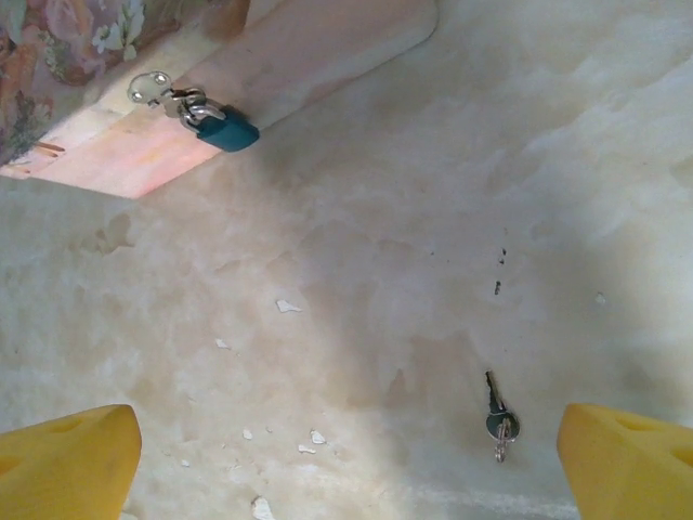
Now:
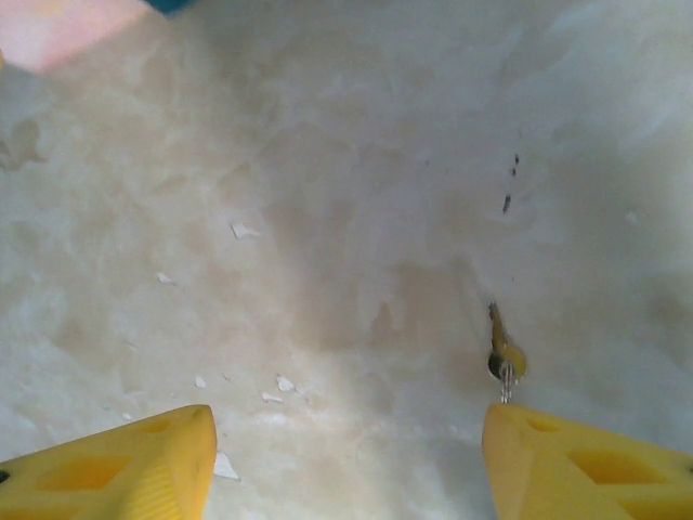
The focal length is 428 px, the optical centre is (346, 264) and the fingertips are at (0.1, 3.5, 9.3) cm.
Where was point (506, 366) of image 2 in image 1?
[501, 426]
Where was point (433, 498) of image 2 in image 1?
out of view
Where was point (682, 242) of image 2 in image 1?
[645, 322]
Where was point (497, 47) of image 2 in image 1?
[484, 163]
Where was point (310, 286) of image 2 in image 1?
[338, 353]
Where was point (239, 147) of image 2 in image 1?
[284, 238]
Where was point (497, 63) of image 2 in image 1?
[485, 175]
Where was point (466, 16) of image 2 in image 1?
[459, 140]
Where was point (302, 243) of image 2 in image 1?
[333, 317]
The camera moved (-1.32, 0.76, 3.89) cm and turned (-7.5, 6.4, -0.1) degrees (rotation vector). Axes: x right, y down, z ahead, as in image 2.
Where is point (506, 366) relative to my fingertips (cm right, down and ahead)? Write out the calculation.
In image 1: (501, 426)
Lens distortion: small
With the camera's turn undone = (501, 426) rotated by (7.5, -6.4, 0.1) degrees = (444, 361)
Parallax in x = 444 - 506 = -62 px
Pixels from centre = 444 - 346 = 98 px
Depth = (focal length × move right - pixels from centre × move ahead) / parallax = (428 × (-1.32) - 98 × 3.89) / (-62) = (-564.96 - 381.22) / (-62) = -946.18 / (-62) = 15.3 cm
Right of the camera = (x - centre x) × depth / focal length = (506 - 346) × 15.3 / 428 = 5.7 cm
Down from the camera = (y - centre y) × depth / focal length = (366 - 264) × 15.3 / 428 = 3.6 cm
Offset = (right, down, depth) - fingertips = (5.7, 3.6, 15.3) - (0.1, 3.5, 9.3) = (5.6, 0.1, 6.0) cm
Between the fingers? no
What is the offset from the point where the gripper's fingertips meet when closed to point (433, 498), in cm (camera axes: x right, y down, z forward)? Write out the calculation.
In image 1: out of view, so can't triangulate
Depth by eye ≈ 17.1 cm
Right of the camera ≈ 3.5 cm
Down from the camera ≈ 9.5 cm
Offset = (right, down, depth) - fingertips = (3.5, 9.5, 17.1) - (0.1, 3.5, 9.3) = (3.4, 6.0, 7.8) cm
Between the fingers? no
